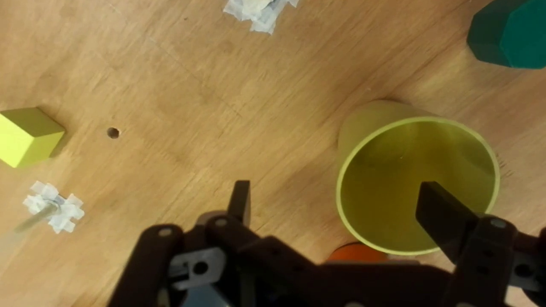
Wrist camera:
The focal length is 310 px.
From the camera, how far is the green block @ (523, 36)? 6.5 in
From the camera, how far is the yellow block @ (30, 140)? 8.7 in
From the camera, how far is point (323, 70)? 8.5 in
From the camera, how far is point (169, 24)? 8.3 in
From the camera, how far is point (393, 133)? 8.9 in
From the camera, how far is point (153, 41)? 8.5 in
